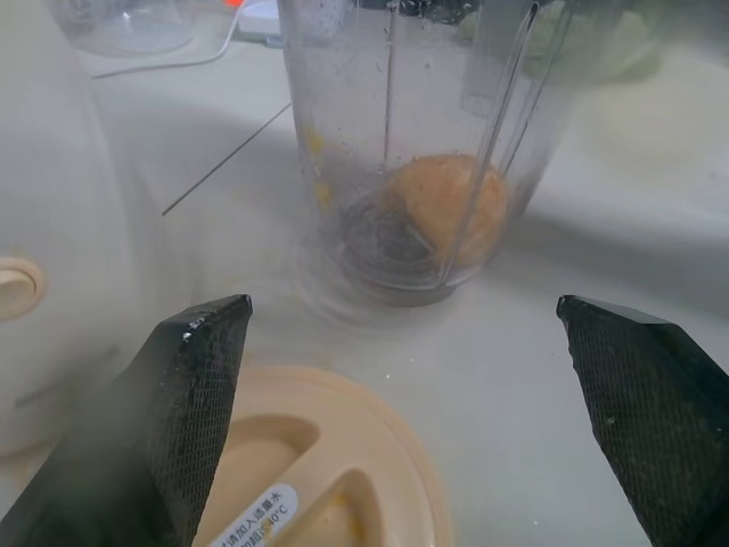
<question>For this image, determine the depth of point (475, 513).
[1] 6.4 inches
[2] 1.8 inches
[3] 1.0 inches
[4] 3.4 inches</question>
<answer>[1] 6.4 inches</answer>
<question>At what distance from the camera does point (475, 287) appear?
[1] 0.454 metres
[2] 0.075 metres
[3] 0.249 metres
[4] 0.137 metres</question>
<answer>[3] 0.249 metres</answer>
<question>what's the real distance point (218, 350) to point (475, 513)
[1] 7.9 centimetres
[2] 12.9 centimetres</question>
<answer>[2] 12.9 centimetres</answer>
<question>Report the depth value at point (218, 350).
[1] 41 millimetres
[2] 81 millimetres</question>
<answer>[2] 81 millimetres</answer>
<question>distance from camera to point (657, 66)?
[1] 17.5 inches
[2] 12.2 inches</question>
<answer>[1] 17.5 inches</answer>
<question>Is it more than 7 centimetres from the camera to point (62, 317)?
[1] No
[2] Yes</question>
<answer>[2] Yes</answer>
